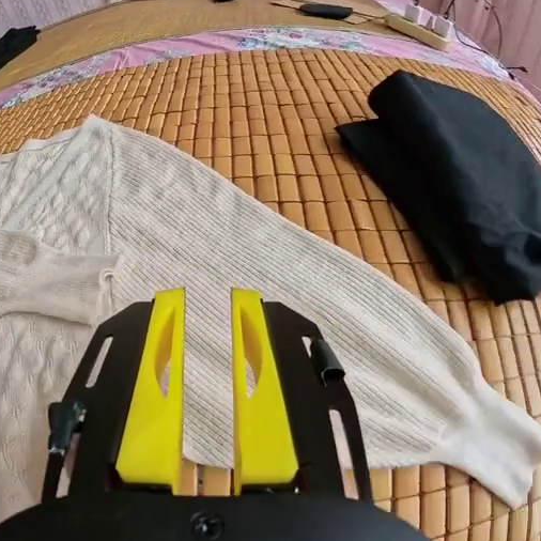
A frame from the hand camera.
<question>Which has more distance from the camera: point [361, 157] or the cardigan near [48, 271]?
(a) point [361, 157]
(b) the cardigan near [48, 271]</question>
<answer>a</answer>
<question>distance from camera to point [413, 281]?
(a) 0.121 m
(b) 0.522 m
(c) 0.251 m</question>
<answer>c</answer>
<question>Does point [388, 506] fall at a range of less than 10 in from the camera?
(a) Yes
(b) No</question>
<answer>a</answer>
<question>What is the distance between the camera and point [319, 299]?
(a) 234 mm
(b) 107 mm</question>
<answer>a</answer>
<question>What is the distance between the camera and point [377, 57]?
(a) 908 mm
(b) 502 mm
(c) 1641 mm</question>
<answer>b</answer>
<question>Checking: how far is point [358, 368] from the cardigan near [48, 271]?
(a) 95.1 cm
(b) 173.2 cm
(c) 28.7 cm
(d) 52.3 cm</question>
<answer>c</answer>
